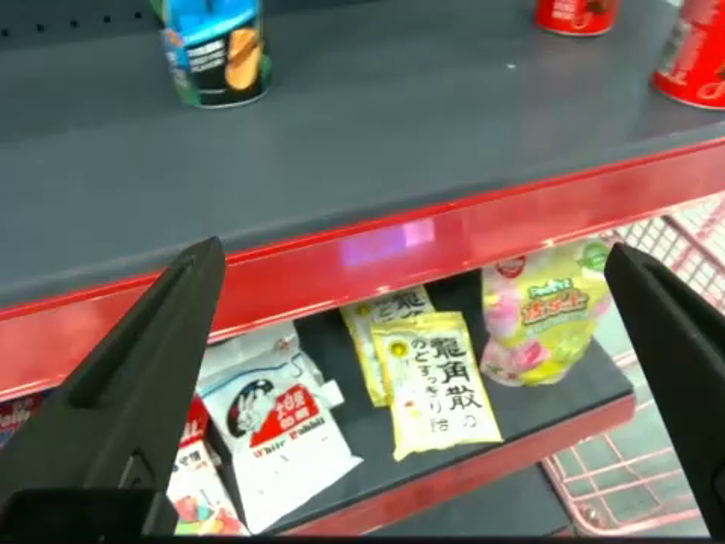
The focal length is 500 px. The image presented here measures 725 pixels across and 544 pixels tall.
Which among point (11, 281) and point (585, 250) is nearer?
point (11, 281)

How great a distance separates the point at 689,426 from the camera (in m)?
0.091

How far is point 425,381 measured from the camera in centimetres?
61.6

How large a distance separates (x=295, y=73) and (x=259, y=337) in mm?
355

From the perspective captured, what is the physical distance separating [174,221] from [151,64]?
0.207 meters

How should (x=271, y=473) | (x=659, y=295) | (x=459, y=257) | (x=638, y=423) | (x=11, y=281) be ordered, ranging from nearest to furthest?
(x=659, y=295)
(x=11, y=281)
(x=459, y=257)
(x=271, y=473)
(x=638, y=423)

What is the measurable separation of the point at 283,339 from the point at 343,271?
40.0 cm

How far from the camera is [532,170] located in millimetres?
270

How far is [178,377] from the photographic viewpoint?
10.1 cm

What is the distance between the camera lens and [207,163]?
0.932 ft

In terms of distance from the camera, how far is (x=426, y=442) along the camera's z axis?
1.878 feet

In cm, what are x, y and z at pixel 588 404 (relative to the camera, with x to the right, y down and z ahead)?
(29.1, 17.0, 62.0)

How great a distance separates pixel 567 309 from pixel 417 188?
1.273 feet

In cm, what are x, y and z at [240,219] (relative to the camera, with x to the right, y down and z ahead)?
(-5.9, -2.5, 24.5)

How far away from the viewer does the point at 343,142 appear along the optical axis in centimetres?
29.4

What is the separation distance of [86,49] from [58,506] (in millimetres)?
454

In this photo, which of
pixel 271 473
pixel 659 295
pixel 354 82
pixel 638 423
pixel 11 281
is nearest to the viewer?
pixel 659 295

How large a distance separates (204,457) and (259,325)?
0.360m

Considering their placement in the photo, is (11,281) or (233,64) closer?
(11,281)

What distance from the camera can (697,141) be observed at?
29.6 centimetres

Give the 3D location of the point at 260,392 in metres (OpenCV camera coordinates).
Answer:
(-0.118, 0.141, 0.584)

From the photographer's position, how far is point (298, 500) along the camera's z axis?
0.540 meters

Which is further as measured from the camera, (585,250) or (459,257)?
(585,250)
